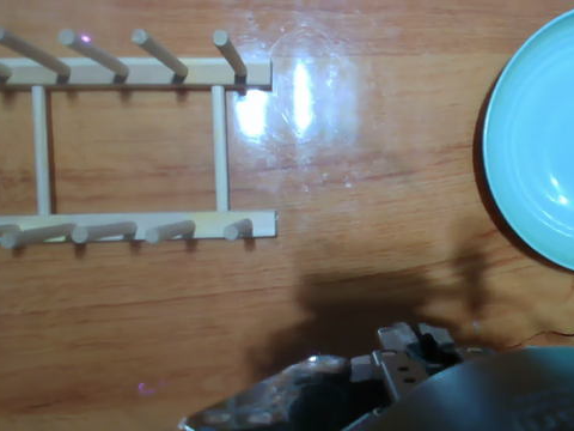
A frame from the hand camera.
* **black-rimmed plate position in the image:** Black-rimmed plate not found.
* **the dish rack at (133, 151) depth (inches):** 16.6
